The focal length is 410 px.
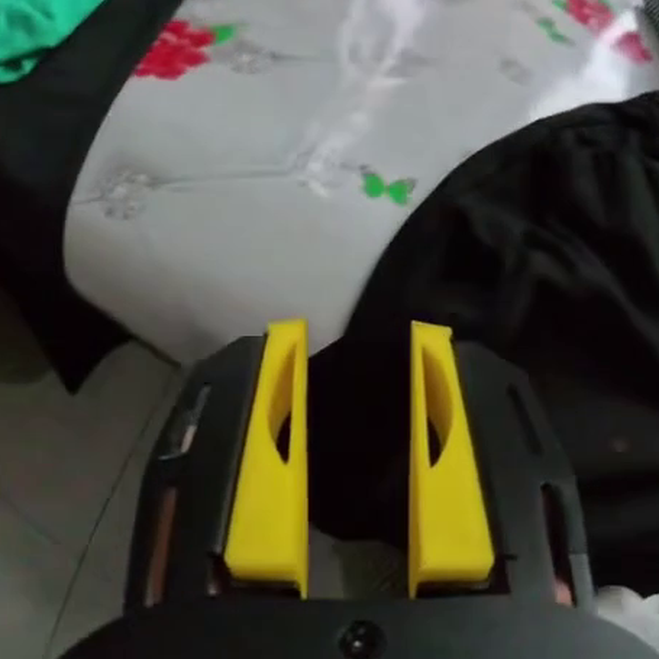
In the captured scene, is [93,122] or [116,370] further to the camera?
[116,370]

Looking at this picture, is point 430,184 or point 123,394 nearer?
point 430,184

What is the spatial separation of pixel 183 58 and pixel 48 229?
0.16 metres

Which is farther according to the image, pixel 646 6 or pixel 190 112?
pixel 646 6

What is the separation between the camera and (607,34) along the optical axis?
0.36 meters

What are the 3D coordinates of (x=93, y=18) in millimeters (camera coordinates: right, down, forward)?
(-214, -266, 260)

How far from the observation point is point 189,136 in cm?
24.3

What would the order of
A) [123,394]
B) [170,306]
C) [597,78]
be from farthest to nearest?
1. [123,394]
2. [597,78]
3. [170,306]

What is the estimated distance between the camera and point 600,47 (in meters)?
0.34

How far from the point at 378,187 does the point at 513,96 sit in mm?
174

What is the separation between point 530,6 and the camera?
34.5 centimetres

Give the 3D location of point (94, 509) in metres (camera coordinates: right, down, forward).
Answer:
(-0.577, 0.431, 0.850)

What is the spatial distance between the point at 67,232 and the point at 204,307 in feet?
0.35

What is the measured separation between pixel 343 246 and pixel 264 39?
0.650 feet

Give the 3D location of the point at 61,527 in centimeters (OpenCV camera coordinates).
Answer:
(-67.7, 48.8, 82.8)

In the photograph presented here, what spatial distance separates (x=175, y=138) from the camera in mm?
241

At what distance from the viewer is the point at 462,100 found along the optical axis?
28.5 cm

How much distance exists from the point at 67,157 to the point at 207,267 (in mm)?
133

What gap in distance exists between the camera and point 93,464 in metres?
0.87

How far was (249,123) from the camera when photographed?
0.827ft

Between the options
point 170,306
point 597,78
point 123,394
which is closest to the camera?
point 170,306

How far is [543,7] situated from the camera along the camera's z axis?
34.9 centimetres

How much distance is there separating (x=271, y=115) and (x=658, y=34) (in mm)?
633
